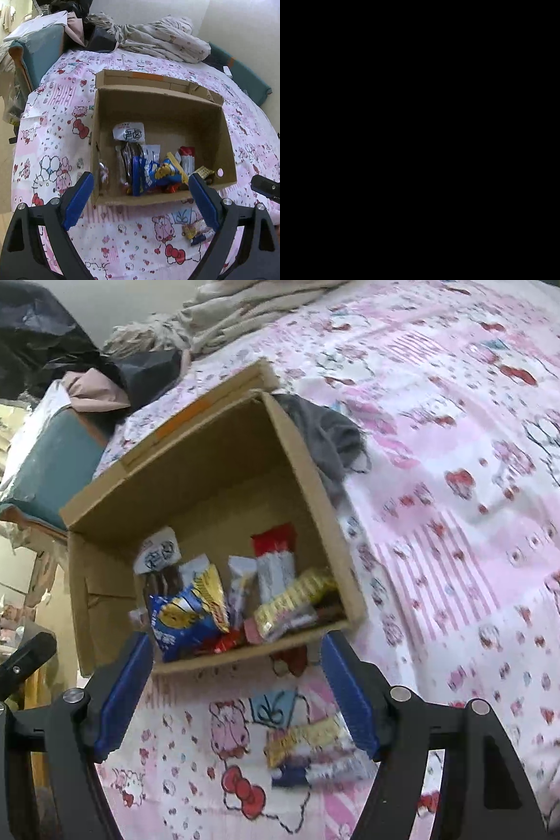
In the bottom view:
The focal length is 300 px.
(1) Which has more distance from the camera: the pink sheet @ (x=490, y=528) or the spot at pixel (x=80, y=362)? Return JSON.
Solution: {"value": "spot at pixel (x=80, y=362)"}
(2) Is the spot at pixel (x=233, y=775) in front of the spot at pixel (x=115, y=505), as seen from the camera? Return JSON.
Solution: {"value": true}
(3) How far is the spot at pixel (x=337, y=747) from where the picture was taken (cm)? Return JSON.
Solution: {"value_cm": 19.0}
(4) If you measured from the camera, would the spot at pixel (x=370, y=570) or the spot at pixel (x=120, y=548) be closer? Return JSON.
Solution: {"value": "spot at pixel (x=370, y=570)"}
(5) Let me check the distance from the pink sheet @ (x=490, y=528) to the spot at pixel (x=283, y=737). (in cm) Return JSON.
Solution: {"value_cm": 24.7}
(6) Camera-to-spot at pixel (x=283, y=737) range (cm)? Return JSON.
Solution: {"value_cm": 21.8}
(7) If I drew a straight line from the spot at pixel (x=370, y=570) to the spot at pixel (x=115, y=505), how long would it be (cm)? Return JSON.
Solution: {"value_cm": 27.1}
